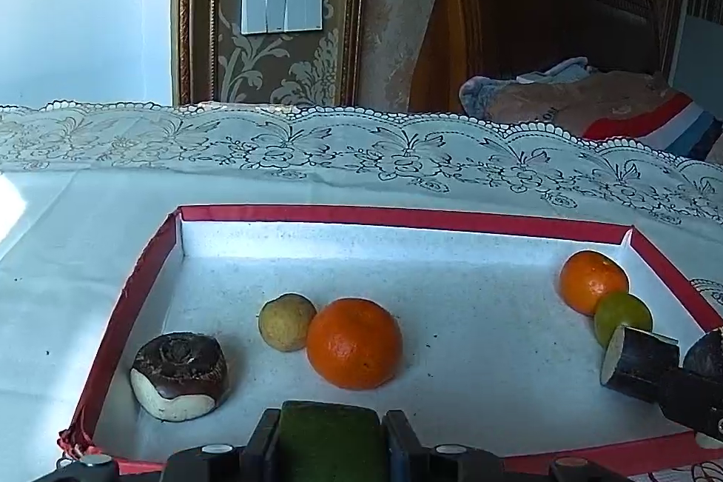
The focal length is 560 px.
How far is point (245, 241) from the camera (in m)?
0.339
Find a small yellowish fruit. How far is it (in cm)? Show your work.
Pixel: (286, 321)
Opposite edges: (274, 349), (294, 293)
Size in the image = √((294 − 274)² + (349 − 293)²) = 59 px
Actual size ≈ 2.8 cm
Distance from the camera = focal length × actual size / size in the image = 560 × 2.8 / 59 = 26.6 cm
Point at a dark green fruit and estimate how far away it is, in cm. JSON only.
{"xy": [334, 460], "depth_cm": 12.9}
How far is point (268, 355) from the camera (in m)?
0.272
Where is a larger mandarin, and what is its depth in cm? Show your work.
Pixel: (354, 343)
Opposite edges: (305, 344), (402, 344)
Size in the image = 402 − 305 = 97 px
Actual size ≈ 4.3 cm
Distance from the camera = focal length × actual size / size in the image = 560 × 4.3 / 97 = 24.8 cm
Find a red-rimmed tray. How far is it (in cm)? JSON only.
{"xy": [399, 220], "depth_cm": 34.3}
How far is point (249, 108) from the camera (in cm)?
60.4
